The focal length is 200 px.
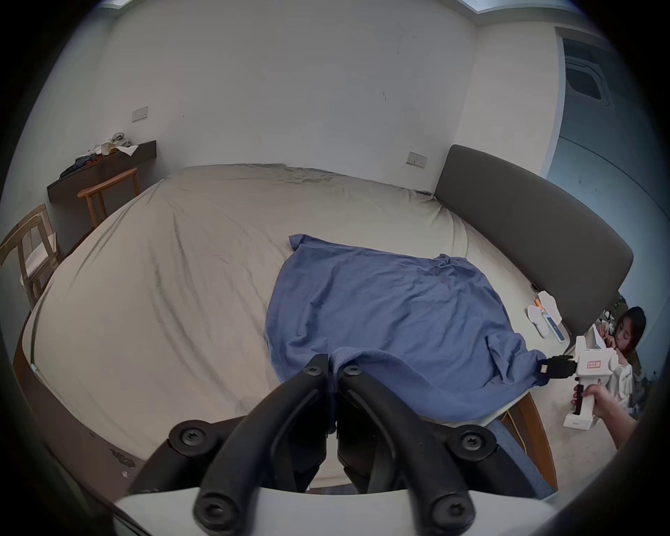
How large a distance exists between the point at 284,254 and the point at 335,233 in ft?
0.653

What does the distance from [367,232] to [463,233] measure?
2.118 ft

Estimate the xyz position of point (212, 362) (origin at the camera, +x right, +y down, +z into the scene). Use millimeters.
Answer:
(-184, 140, 241)

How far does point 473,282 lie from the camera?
522mm

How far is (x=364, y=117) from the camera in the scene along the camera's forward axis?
1.100 meters

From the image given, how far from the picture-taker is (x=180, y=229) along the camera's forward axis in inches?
18.46

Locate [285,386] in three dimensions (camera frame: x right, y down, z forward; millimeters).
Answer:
(-21, 49, 72)

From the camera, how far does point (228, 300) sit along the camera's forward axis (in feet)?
1.095

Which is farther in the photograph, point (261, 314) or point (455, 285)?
point (455, 285)

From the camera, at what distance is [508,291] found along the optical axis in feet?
1.901

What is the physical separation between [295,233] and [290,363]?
38.1 cm

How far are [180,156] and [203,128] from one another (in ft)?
0.904

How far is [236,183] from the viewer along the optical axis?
33.00 inches

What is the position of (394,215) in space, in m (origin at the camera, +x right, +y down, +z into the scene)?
(0.272, -0.244, 0.863)

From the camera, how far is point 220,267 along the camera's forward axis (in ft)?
1.288

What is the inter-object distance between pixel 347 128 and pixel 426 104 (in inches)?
25.95

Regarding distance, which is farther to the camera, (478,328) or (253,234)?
(253,234)

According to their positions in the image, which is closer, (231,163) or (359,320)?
(359,320)

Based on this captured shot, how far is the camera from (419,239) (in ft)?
2.351

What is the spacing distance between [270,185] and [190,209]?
0.416 meters

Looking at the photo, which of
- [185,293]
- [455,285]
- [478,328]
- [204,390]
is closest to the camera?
[204,390]

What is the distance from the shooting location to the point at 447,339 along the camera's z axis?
13.84 inches

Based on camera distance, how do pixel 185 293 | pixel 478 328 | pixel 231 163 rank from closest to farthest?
1. pixel 185 293
2. pixel 478 328
3. pixel 231 163
